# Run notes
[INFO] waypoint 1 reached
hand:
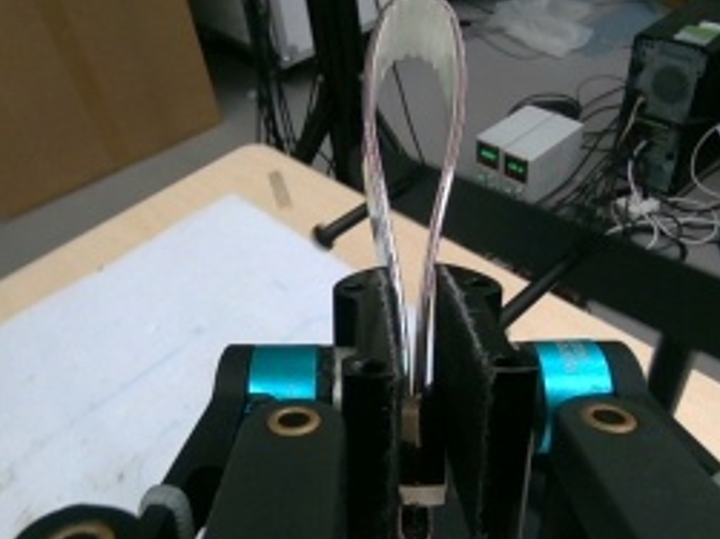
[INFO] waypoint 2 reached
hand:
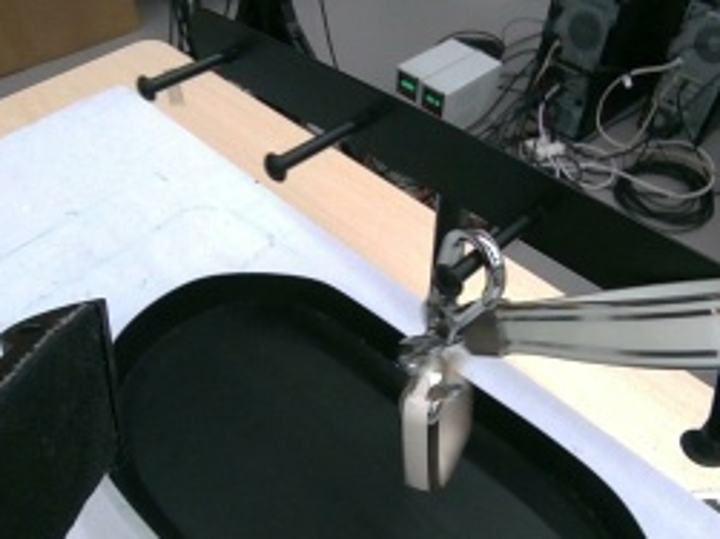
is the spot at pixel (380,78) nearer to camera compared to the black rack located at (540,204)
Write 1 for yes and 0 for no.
0
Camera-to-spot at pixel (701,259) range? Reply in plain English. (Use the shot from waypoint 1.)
I'd say 131 cm.
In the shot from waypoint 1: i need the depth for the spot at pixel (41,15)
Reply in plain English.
That's 154 cm.
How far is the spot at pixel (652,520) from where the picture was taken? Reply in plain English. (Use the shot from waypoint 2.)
I'd say 30 cm.
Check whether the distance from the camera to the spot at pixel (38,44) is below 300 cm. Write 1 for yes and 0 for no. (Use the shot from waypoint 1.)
1
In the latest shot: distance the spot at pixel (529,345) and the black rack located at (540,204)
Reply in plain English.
Approximately 4 cm.
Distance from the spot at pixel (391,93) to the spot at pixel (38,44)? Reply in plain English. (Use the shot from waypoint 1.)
My estimate is 102 cm.
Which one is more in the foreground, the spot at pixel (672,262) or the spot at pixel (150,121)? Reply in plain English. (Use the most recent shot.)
The spot at pixel (672,262) is the nearer one.
